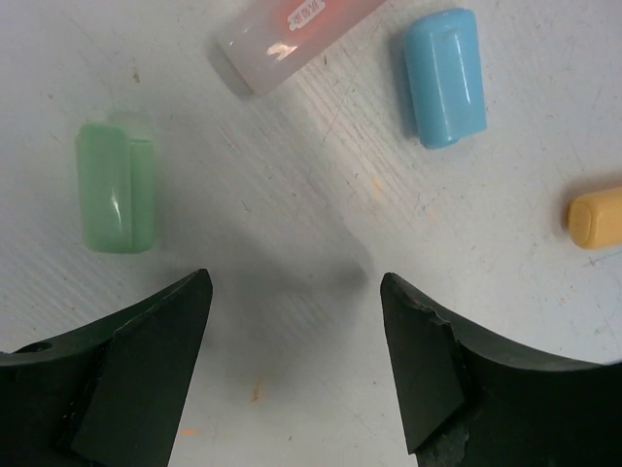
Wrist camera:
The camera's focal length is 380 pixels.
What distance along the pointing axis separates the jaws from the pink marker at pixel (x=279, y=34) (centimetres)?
Approximately 4.0 cm
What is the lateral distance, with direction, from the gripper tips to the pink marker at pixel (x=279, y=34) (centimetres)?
Left 0.4 cm
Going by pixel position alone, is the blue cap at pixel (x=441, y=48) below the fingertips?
No
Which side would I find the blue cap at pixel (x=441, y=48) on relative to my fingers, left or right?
Right
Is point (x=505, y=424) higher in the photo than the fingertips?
No
